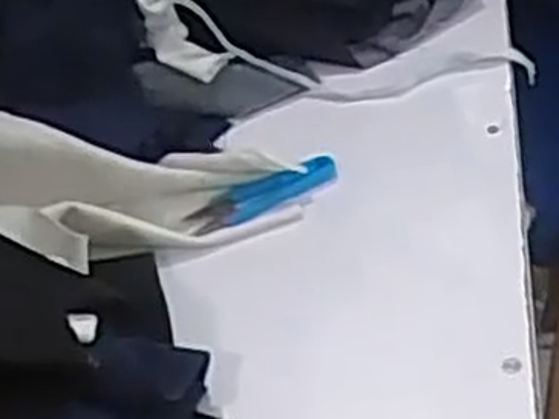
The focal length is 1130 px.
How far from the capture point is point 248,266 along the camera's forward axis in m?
0.782

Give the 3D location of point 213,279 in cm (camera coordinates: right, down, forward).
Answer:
(-4.4, 4.7, 77.2)

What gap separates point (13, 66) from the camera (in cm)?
85.9

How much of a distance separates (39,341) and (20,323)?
0.044ft

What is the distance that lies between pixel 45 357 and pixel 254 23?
0.476 meters

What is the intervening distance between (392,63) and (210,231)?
25.1 centimetres

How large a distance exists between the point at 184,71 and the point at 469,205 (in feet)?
0.859

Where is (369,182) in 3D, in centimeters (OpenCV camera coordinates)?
(6.7, -2.0, 82.8)

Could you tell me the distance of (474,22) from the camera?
0.980 metres

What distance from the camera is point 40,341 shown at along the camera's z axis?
0.549 m

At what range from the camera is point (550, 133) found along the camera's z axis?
1.021 m

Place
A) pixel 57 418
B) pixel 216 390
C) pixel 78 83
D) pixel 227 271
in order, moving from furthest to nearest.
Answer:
pixel 78 83, pixel 227 271, pixel 216 390, pixel 57 418

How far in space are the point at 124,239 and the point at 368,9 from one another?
331 mm

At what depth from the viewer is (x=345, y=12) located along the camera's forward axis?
970 mm

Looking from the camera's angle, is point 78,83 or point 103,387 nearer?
point 103,387

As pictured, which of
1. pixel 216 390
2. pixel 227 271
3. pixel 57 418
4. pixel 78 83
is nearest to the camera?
pixel 57 418

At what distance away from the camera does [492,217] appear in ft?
2.612

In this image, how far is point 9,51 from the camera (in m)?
0.853

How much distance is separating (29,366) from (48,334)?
34 millimetres

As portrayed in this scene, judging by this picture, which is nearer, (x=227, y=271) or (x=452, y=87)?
(x=227, y=271)

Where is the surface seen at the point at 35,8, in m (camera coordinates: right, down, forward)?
(-0.181, -0.150, 0.846)

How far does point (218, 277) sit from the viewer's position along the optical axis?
2.536ft

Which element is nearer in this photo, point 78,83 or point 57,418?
point 57,418
